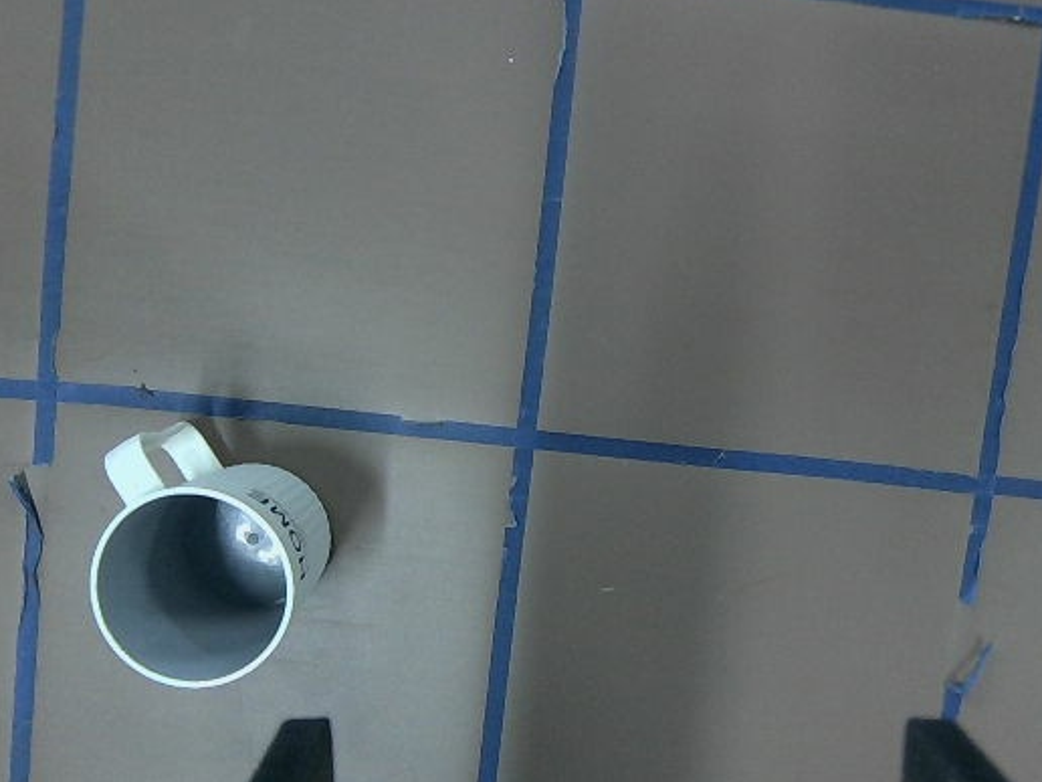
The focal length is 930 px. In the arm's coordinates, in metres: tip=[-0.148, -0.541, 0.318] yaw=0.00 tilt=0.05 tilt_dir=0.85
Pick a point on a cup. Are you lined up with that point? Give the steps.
Cup: at (206, 558)
Spot straight below the gripper: (545, 474)
Gap right in the image ≈ -0.170 m
Gap up in the image ≈ -0.039 m
Image right, in the arm's axes = (cos(yaw), sin(yaw)) = (cos(0.00), sin(0.00)) = (1.000, 0.000)
Image up, in the arm's axes = (-sin(yaw), cos(yaw)) = (0.000, 1.000)
Move = gap right × image right + gap up × image up = -0.170 × (1.000, 0.000) + (-0.039) × (0.000, 1.000) = (-0.170, -0.039) m
New position = tip + move = (-0.148, -0.541) + (-0.170, -0.039) = (-0.318, -0.580) m
Distance to move = √((-0.170)² + (-0.039)²) = 0.174 m
Lined up (within 0.02 m)? 0.174 ≥ 0.02, so no
